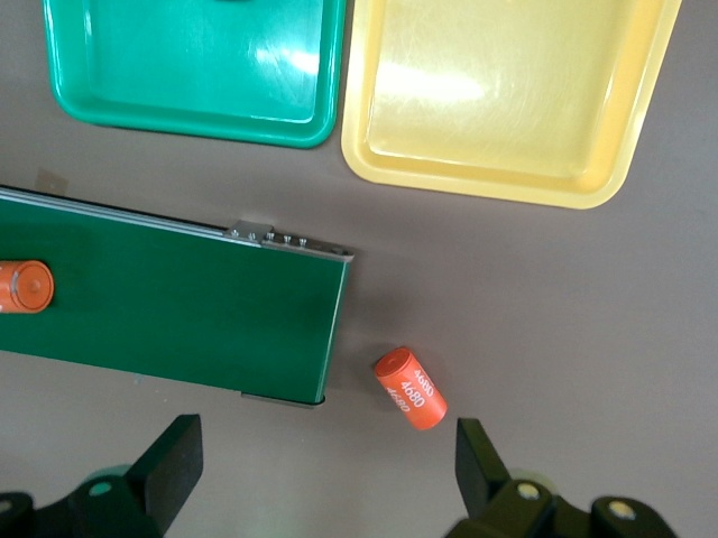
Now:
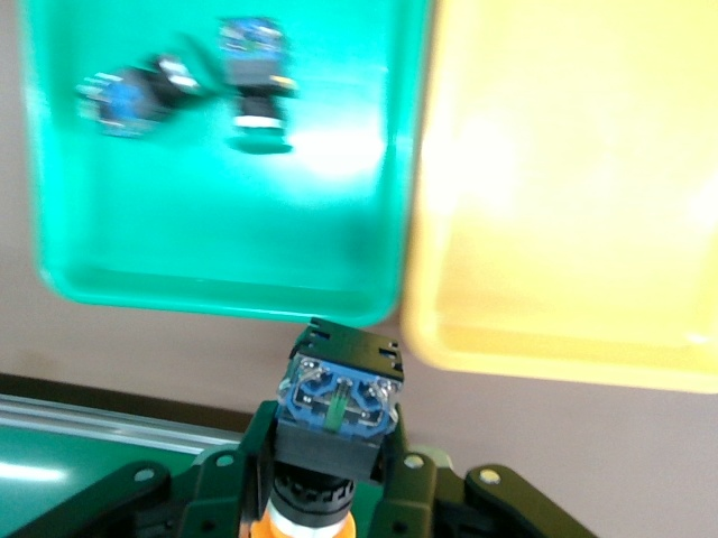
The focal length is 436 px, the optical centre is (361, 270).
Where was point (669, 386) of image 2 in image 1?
[549, 203]
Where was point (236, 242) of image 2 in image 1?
[208, 78]
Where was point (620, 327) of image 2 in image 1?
[518, 159]
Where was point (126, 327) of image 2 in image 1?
[121, 151]
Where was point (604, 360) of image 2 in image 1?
[500, 181]
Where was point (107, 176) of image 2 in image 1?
[100, 17]
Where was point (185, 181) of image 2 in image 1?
[165, 23]
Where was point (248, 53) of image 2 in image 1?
out of view
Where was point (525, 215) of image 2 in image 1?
[441, 59]
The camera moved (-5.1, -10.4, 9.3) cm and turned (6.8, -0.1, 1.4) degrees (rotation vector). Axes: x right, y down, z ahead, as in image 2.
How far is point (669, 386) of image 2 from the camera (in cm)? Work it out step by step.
Same point in image 1: (549, 203)
Lens distortion: small
With the camera's turn undone = (549, 203) rotated by (-6.8, 0.1, -1.4) degrees = (547, 251)
Shift in y = 251 - 386 = -135 px
Pixels from centre = 251 - 270 = -19 px
Depth = (focal length · move down - pixels from centre · move ahead) / shift = (436 · (-10.4) - (-19) · 9.3) / (-135) = (-4534.4 - (-176.7)) / (-135) = -4357.7 / (-135) = 32.3 cm
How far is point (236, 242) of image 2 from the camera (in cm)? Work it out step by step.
Same point in image 1: (208, 78)
Lens distortion: small
With the camera's turn undone = (208, 78) rotated by (-6.8, 0.1, -1.4) degrees = (212, 141)
Shift in y = 141 - 242 = -101 px
Pixels from centre = 141 - 270 = -129 px
Depth = (focal length · move down - pixels from centre · move ahead) / shift = (436 · (-10.4) - (-129) · 9.3) / (-101) = (-4534.4 - (-1199.7)) / (-101) = -3334.7 / (-101) = 33.0 cm
